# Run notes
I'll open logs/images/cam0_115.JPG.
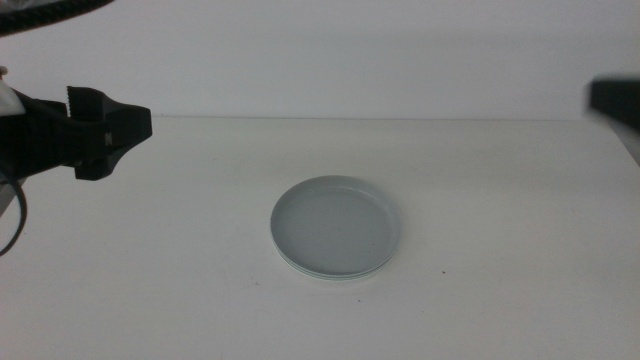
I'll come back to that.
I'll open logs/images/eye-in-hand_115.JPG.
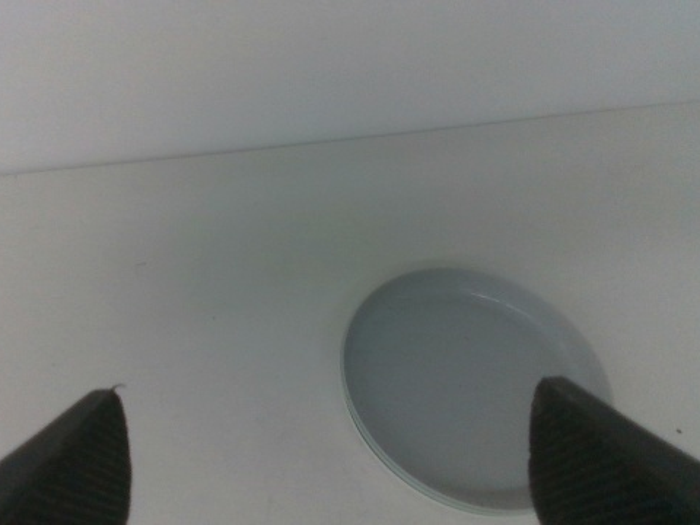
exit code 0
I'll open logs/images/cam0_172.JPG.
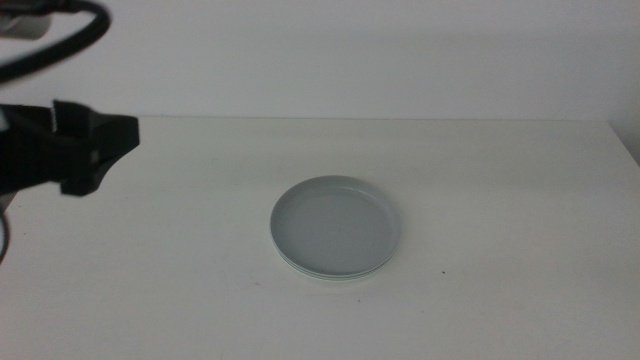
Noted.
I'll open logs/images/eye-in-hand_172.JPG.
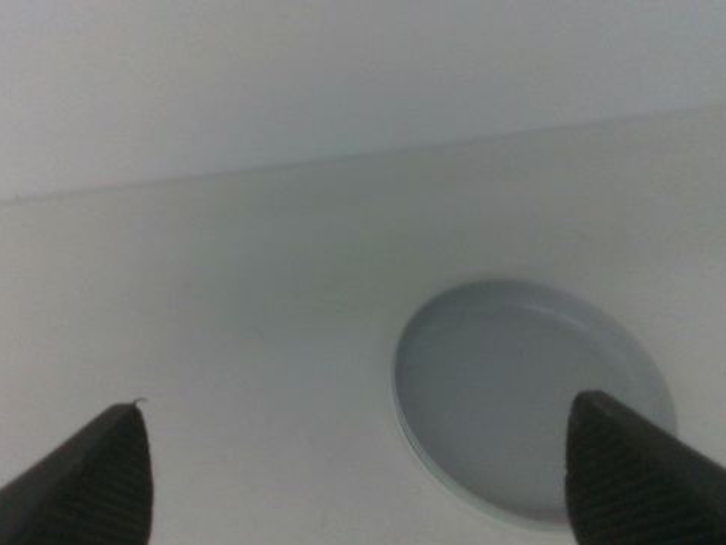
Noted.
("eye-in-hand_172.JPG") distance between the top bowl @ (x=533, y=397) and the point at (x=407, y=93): 28.6 cm
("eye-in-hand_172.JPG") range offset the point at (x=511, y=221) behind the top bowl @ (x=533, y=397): 12.4 cm
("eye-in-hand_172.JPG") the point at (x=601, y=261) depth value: 59.1 cm
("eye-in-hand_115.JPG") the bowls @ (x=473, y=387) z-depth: 48.8 cm
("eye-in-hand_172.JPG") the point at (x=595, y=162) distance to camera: 67.7 cm
